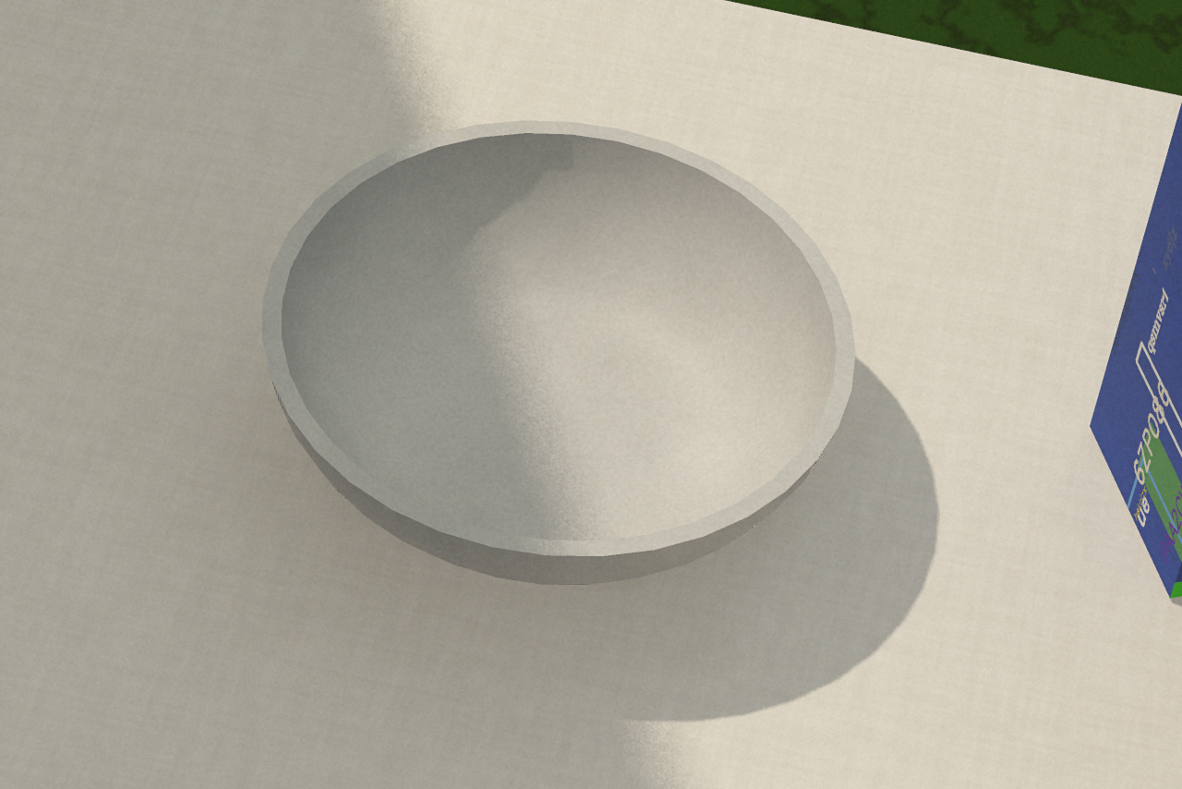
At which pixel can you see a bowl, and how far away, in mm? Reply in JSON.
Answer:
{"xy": [557, 349], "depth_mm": 592}

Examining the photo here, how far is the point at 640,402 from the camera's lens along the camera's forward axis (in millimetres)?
586

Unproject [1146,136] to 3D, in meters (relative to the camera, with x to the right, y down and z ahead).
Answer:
(0.099, -0.046, 0.645)

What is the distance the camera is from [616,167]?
1.950 feet

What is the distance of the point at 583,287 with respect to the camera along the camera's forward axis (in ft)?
1.96

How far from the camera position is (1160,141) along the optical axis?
645 mm

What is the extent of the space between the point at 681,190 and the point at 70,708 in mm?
133

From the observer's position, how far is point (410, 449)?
1.887 ft

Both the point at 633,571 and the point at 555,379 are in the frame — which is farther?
the point at 555,379

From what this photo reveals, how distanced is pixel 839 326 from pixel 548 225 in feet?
0.19

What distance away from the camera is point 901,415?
0.59m

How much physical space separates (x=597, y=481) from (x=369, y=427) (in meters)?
0.04

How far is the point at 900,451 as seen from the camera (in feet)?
1.93

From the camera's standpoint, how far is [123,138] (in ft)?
2.04

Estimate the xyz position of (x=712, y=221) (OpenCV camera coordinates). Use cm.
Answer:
(2.0, -2.8, 59.1)

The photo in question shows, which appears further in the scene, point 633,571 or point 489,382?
point 489,382

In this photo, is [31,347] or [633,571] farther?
[31,347]

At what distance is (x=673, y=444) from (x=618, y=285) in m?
0.03
